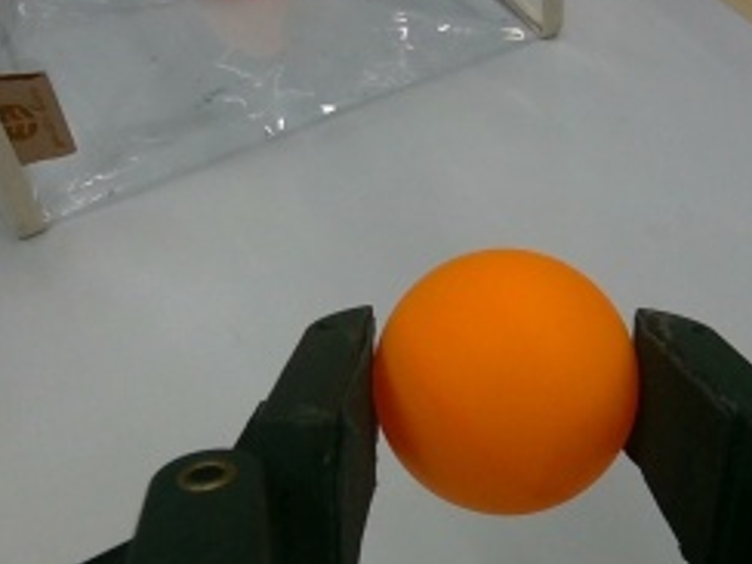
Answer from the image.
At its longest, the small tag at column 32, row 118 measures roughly 3 cm.
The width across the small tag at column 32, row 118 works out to 2 cm.
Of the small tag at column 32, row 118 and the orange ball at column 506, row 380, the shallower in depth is the orange ball.
